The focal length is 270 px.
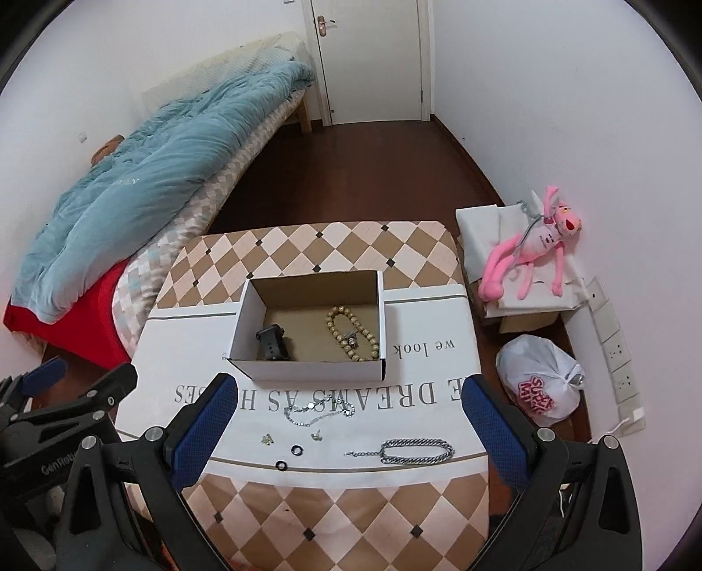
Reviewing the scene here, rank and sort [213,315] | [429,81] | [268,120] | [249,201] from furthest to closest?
[429,81]
[249,201]
[268,120]
[213,315]

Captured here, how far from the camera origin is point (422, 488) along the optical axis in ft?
0.795

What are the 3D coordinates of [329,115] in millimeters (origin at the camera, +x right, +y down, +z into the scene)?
(-163, -1574, 1943)

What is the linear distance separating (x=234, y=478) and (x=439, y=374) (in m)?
0.294

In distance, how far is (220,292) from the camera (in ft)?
1.441

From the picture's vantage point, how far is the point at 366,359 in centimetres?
33.6

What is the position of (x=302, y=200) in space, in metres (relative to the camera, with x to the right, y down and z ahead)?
(-0.243, -0.518, 1.344)

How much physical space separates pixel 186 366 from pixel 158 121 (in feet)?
6.595

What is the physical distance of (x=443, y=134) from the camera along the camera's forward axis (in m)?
1.749

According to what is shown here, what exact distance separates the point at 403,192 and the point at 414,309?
1.095m

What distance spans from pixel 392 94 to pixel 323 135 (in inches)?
27.45

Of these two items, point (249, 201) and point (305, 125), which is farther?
point (305, 125)

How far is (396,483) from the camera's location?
25.0 cm

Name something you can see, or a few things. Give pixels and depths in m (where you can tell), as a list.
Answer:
- open white cardboard box [307, 371]: 0.298 m
- pink plush toy [535, 251]: 0.670 m
- thick silver chain bracelet [415, 450]
- blue duvet [154, 176]: 0.496 m
- wooden bead bracelet [351, 334]
- thin silver necklace [318, 409]

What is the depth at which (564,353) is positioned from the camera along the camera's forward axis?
0.559 metres

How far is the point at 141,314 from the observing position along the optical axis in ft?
1.467

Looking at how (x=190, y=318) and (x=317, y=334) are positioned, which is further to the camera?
(x=190, y=318)

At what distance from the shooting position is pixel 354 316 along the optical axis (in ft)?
1.234
